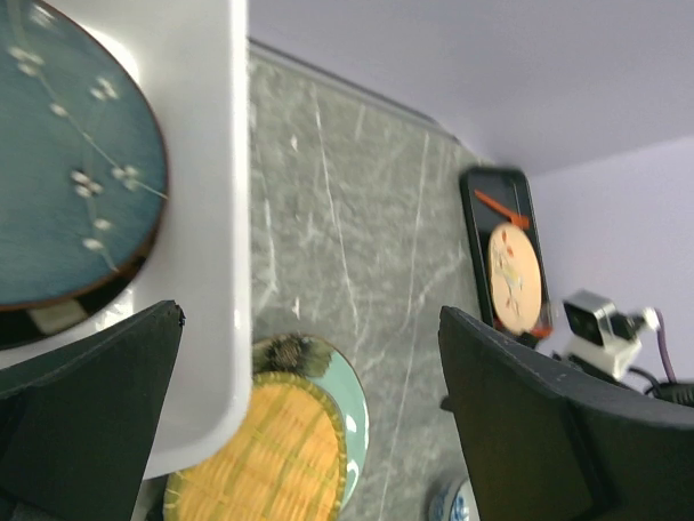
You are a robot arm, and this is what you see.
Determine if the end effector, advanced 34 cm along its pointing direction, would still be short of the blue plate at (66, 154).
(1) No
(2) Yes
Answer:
1
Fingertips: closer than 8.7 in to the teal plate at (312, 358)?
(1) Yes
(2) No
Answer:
2
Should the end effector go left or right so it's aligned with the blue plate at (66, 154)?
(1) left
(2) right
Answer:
1
